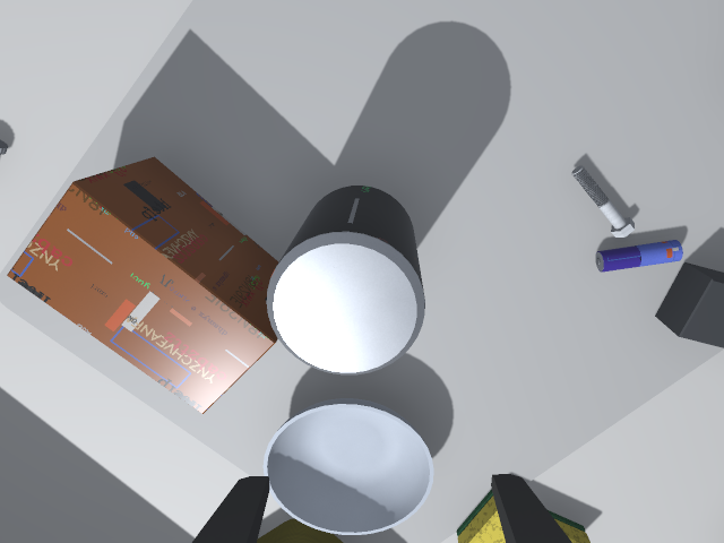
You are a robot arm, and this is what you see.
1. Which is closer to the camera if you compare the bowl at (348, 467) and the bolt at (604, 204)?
The bolt
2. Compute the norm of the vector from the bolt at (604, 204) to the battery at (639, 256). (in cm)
4 cm
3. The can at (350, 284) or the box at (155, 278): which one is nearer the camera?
The can
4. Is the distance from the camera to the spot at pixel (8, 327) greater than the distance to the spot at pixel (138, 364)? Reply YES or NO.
YES
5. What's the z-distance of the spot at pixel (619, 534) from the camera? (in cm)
41 cm
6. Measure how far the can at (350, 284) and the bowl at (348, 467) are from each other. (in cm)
24 cm
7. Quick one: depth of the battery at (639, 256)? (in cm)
29 cm
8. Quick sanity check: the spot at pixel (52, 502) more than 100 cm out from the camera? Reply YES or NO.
NO
